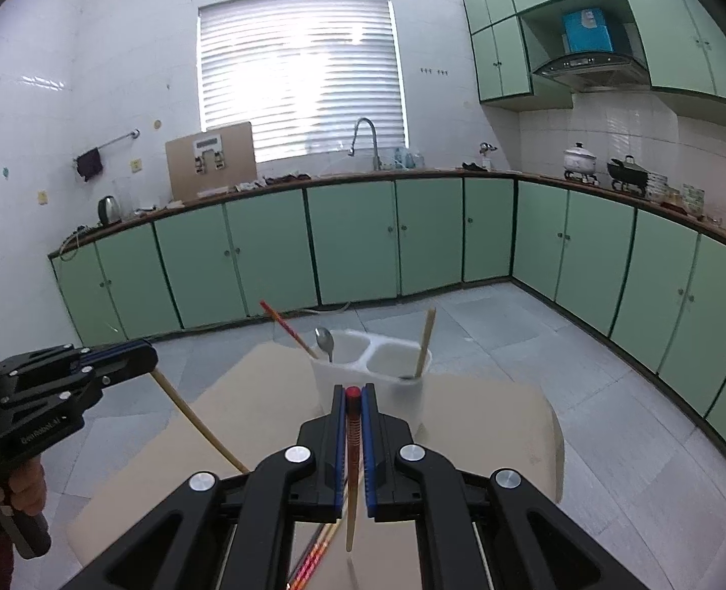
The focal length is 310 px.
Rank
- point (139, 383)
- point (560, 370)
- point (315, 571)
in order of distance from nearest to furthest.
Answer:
point (315, 571)
point (560, 370)
point (139, 383)

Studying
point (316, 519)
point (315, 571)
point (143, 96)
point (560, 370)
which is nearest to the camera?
point (316, 519)

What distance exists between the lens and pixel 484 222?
186.8 cm

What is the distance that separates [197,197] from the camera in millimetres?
1555

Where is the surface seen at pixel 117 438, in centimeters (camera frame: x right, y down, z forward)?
(-106.0, 60.4, 91.5)

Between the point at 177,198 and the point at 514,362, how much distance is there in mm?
2017

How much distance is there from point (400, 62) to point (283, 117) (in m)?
0.966

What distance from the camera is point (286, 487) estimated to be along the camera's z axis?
0.064m

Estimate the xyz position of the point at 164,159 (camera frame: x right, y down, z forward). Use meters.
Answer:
(-1.355, -0.965, 1.675)

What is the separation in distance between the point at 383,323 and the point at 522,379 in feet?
2.617

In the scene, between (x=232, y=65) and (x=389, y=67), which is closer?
(x=232, y=65)

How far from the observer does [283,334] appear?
1.640 meters

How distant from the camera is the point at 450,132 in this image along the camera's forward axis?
2.120m

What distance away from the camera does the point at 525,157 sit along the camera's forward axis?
2.290 meters

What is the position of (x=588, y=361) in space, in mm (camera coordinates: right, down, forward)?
(1107, 306, 1198)

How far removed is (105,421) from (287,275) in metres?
1.266

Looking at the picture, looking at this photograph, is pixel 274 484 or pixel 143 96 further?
pixel 143 96

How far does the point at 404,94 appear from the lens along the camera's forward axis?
193.6cm

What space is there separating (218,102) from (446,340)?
2.091 m

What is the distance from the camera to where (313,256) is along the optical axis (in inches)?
66.69

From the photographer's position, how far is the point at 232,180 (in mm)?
1613

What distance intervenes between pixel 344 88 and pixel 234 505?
2332 millimetres

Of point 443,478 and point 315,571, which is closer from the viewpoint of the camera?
point 443,478
